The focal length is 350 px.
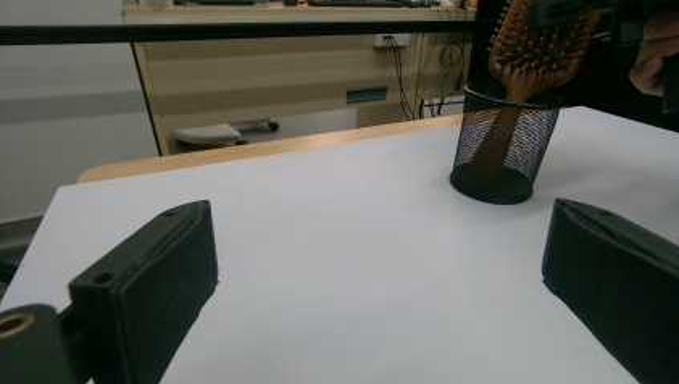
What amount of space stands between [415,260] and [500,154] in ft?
0.44

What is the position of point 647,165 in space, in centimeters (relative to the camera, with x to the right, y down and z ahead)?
(37.0, -3.2, 41.6)

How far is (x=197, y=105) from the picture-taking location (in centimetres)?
133.6

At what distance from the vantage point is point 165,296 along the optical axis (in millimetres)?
66

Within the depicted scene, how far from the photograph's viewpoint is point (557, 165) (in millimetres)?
414

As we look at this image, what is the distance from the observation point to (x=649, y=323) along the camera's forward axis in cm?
6.4

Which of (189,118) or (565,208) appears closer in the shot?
(565,208)

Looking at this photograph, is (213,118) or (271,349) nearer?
(271,349)

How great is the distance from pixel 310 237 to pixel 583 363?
7.54 inches

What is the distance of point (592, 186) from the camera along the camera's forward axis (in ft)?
1.21

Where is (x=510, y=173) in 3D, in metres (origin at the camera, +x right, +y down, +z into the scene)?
(0.158, -0.017, 0.322)

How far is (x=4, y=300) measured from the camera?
0.725 feet

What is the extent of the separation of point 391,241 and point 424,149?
0.674 ft

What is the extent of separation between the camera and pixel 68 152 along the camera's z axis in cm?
115.4

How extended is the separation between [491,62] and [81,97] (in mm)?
1241

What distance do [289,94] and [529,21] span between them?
1250mm

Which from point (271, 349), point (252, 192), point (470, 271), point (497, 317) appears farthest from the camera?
point (252, 192)

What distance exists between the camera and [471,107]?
12.67 inches

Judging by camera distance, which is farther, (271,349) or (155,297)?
(271,349)

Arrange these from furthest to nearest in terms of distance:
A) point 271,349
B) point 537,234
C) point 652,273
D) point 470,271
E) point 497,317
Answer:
point 537,234, point 470,271, point 497,317, point 271,349, point 652,273

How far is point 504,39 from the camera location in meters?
0.34

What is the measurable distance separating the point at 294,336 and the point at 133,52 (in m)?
1.25

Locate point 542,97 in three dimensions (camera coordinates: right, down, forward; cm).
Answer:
(19.5, -9.0, 33.3)
